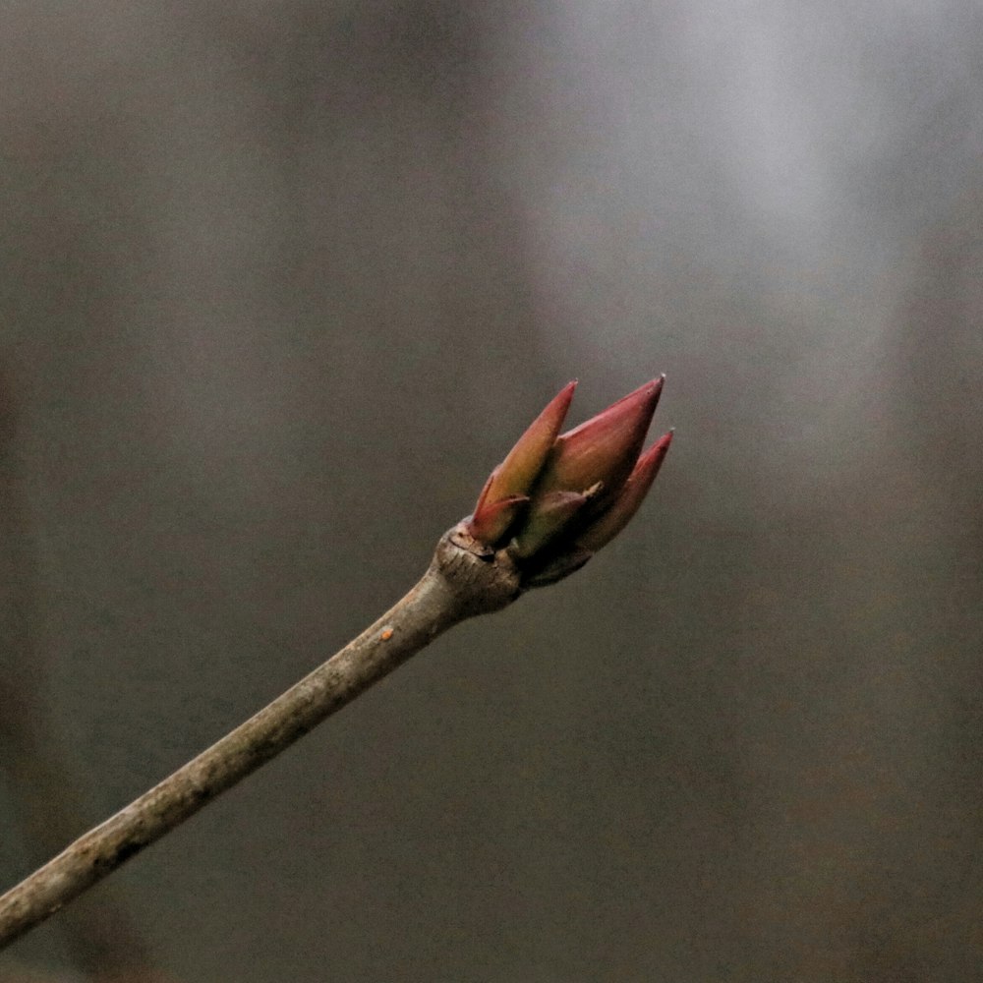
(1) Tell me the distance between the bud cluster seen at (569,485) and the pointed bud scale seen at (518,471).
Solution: 0.3 centimeters
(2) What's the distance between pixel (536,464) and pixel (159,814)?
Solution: 2.5 centimeters
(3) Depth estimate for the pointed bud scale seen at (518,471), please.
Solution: 6.8 centimeters
